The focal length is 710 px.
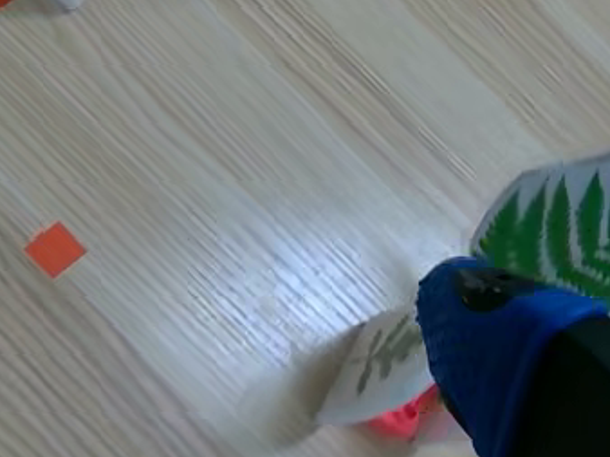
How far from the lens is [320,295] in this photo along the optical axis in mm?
344

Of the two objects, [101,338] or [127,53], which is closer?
[101,338]

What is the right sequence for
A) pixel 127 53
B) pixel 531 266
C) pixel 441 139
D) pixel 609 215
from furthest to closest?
pixel 441 139, pixel 127 53, pixel 531 266, pixel 609 215

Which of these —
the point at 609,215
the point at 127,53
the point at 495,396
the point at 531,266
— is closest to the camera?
the point at 495,396

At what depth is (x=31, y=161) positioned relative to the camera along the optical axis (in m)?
0.31

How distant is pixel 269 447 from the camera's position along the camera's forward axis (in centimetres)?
31.2

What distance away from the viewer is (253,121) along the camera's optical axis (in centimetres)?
36.0

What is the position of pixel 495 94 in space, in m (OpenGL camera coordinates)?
(0.108, 0.076, -0.423)

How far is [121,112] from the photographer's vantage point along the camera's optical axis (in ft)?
1.10

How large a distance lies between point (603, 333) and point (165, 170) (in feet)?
0.88

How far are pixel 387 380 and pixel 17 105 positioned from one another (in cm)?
20.6

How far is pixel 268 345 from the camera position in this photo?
0.33m

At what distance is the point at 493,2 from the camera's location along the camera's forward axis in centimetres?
44.5

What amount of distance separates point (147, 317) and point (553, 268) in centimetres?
17.8

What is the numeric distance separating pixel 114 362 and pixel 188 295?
0.04 metres

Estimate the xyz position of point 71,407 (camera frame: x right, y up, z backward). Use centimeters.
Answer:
(-9.8, -7.5, -28.6)

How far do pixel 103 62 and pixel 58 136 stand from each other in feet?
0.15

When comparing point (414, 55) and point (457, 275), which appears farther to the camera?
point (414, 55)

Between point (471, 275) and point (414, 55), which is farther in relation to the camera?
point (414, 55)

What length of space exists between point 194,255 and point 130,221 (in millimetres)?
33

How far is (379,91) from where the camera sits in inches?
15.52

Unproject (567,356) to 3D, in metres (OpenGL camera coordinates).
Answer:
(0.032, -0.016, -0.090)

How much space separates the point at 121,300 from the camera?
308 mm
